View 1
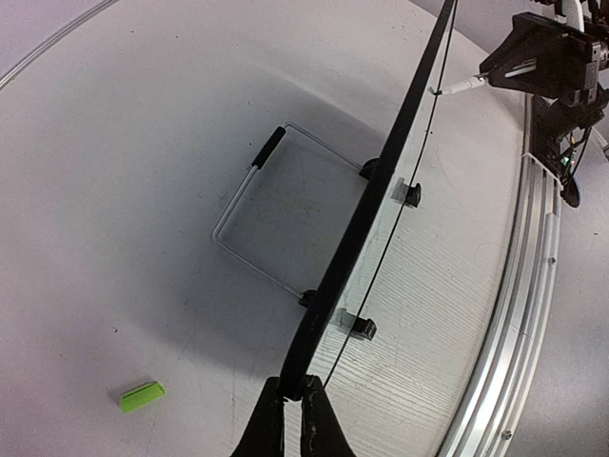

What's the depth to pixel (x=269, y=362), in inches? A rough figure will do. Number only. 10
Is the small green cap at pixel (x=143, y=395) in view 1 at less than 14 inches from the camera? Yes
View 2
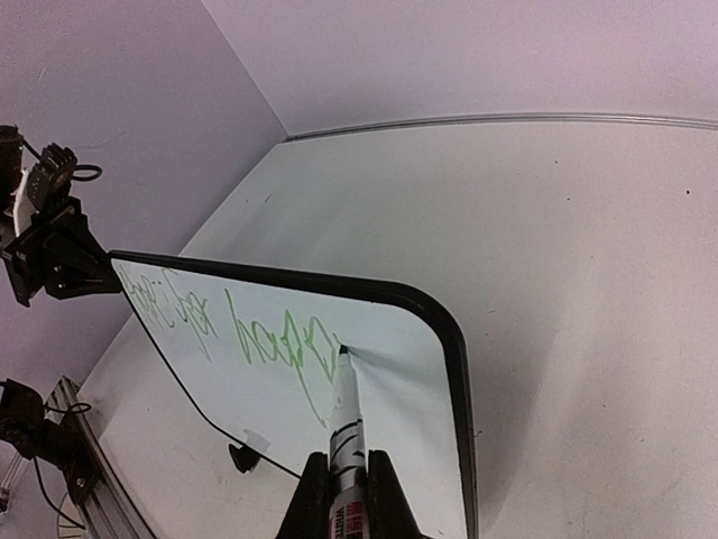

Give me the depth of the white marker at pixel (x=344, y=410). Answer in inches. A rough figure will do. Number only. 4
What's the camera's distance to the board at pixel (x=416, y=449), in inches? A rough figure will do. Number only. 6
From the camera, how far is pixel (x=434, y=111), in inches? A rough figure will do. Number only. 25
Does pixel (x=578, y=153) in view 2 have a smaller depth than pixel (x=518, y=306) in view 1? No
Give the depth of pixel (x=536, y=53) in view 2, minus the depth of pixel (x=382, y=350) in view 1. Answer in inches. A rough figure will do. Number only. 7
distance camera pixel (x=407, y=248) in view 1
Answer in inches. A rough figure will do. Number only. 13
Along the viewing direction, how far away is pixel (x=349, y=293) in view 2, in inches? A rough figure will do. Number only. 5
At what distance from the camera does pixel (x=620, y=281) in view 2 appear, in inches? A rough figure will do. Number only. 12
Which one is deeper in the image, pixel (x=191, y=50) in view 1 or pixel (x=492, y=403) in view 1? pixel (x=191, y=50) in view 1
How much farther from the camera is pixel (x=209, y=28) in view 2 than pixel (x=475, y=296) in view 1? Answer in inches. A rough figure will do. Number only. 14
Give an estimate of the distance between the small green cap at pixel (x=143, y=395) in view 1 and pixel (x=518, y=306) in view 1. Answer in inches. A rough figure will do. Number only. 16
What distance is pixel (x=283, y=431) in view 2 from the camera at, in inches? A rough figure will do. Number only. 9
